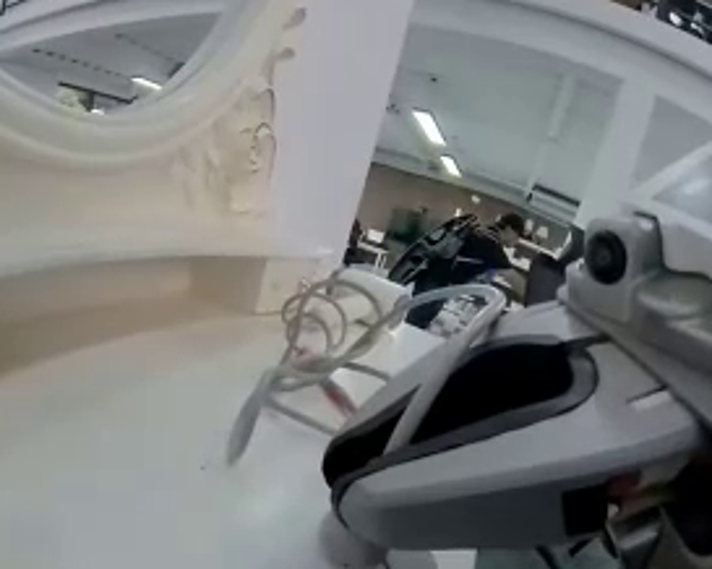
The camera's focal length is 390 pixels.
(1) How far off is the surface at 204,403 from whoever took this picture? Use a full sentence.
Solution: The surface at 204,403 has a depth from the camera of 0.254 m.
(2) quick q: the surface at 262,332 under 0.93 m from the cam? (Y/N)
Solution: Y
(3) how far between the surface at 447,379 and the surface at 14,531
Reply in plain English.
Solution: Straight-line distance, the surface at 447,379 to the surface at 14,531: 0.195 m.
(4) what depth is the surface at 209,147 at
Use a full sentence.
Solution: The surface at 209,147 lies at roughly 0.483 m from the camera.
